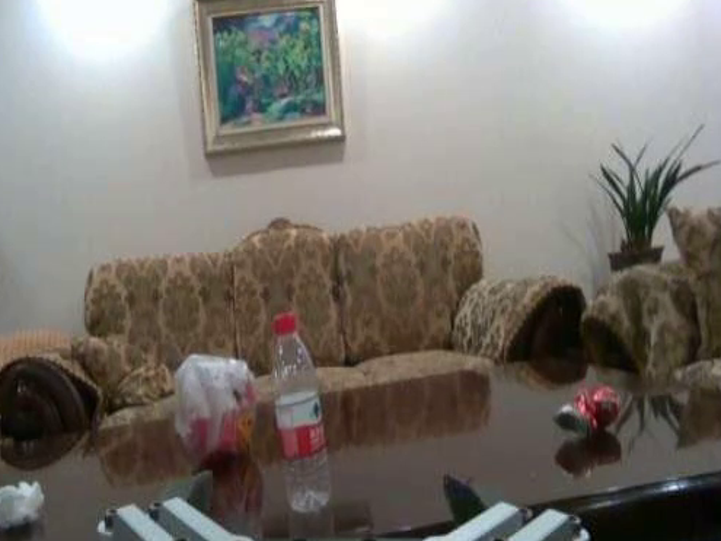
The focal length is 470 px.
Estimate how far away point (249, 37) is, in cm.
266.4
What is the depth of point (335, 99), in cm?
271.6
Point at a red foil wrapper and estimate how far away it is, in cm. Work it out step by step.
Position in the image: (596, 403)
Edges: (582, 416), (616, 393)
Span in the image = √((616 − 582)² + (416 − 393)²) = 41 px
Physical span ≈ 7.3 cm
Depth = focal length × physical span ÷ span in the image = 470 × 7.3 ÷ 41 = 83.7 cm
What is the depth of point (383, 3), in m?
2.72
